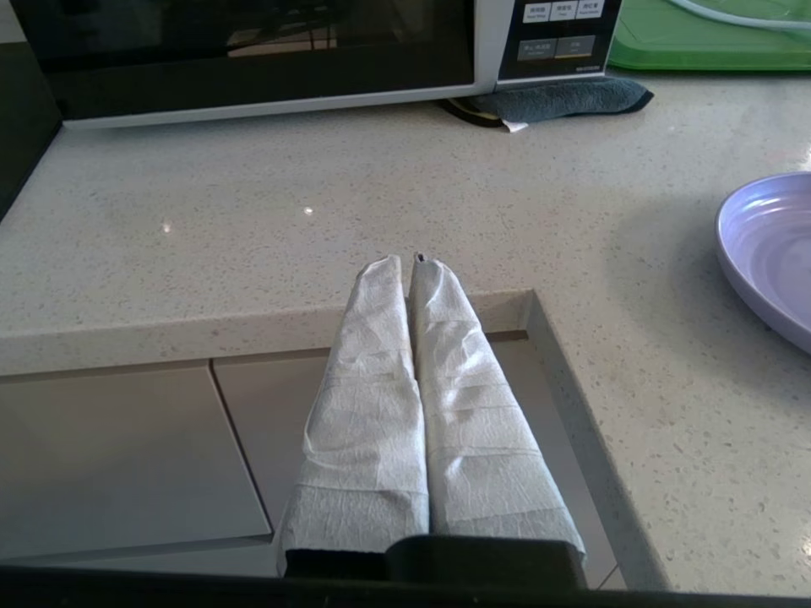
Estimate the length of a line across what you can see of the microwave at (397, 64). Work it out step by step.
Actual span ≈ 48.3 cm
Endpoints: (39, 64), (605, 64)
Span in the image = 605 - 39 = 566 px
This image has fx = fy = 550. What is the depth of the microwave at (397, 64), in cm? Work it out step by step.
Depth = focal length × actual span / span in the image = 550 × 48.3 / 566 = 46.9 cm
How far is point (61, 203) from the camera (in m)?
0.46
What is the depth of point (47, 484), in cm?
45.1
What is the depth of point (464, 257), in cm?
37.0
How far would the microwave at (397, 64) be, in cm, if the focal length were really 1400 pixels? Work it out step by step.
Depth = focal length × actual span / span in the image = 1400 × 48.3 / 566 = 119.5 cm
